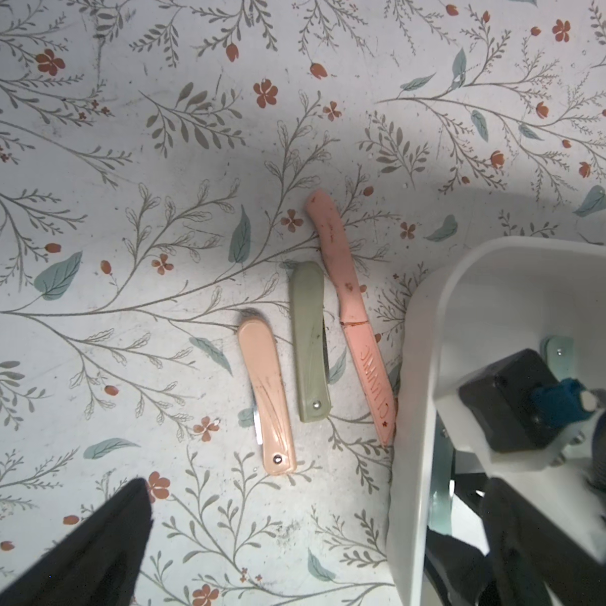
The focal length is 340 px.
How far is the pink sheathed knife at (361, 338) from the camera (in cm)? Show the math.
Physical size ≈ 16.8 cm
Edge pixels: (316, 190), (392, 437)
Apparent size = √((392 - 316)² + (437 - 190)²) = 258 px
Distance from the camera = focal length × physical size / apparent size = 340 × 16.8 / 258 = 22.1 cm
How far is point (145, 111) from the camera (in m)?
0.21
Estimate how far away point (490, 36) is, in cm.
25.4
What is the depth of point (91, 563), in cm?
7.0
